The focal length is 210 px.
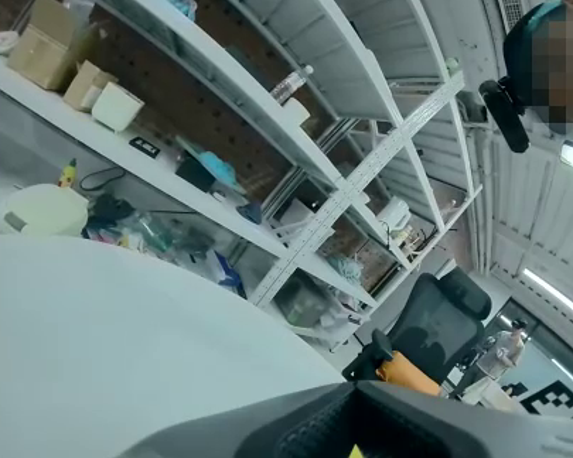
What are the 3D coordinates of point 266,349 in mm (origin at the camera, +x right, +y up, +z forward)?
(-31, -149, 245)

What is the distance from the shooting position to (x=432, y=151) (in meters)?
1.447

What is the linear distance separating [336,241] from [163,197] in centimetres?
138.3

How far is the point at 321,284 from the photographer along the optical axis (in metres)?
1.495

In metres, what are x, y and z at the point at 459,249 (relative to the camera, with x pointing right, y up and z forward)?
(3.057, -0.248, 3.014)

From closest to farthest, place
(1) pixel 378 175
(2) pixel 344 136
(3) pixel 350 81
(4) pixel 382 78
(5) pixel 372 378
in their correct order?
(5) pixel 372 378
(4) pixel 382 78
(3) pixel 350 81
(2) pixel 344 136
(1) pixel 378 175

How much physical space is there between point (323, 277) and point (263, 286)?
34.4cm

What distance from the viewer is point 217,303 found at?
26.5 cm

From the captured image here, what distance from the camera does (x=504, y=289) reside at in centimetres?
305.2

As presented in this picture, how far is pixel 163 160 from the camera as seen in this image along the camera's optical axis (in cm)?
81.0

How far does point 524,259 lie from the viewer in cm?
224.1

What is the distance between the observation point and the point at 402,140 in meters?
0.942

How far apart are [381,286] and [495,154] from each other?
2.204 meters

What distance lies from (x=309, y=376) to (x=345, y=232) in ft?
5.814

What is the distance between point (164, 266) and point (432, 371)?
1181 millimetres

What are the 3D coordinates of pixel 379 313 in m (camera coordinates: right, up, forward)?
(1.067, -0.975, 2.180)

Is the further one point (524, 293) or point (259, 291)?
point (524, 293)

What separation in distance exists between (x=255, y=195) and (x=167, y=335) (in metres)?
1.381

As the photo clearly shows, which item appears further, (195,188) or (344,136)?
(344,136)

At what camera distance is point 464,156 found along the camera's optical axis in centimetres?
113.2

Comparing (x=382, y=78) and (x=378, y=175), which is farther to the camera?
(x=378, y=175)

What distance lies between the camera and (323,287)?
57.71 inches

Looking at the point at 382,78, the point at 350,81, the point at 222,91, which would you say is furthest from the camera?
the point at 222,91
